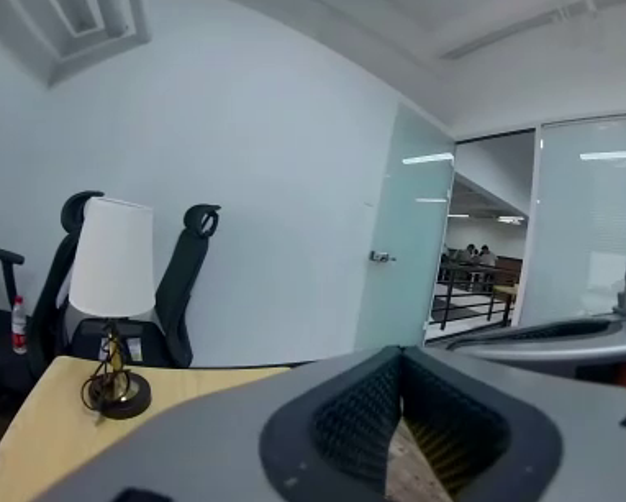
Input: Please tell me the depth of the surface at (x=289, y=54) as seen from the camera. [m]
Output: roughly 1.45 m
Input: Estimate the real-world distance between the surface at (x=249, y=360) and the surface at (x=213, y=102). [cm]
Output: roughly 161 cm
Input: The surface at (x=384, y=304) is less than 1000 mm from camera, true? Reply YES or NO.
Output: NO
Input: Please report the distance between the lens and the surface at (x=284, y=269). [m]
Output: roughly 1.68 m
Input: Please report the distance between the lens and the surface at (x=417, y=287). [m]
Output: roughly 2.14 m
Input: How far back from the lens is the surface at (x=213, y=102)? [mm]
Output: roughly 1360 mm
